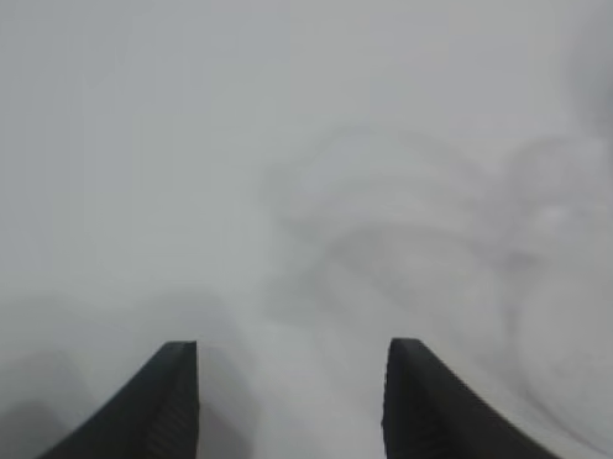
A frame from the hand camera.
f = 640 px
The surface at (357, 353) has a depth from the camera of 7.4 in.
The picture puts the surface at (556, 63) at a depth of 10.6 in.
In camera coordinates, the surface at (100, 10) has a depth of 10.2 in.
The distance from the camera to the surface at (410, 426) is 4.0 in.
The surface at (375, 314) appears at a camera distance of 7.7 in.
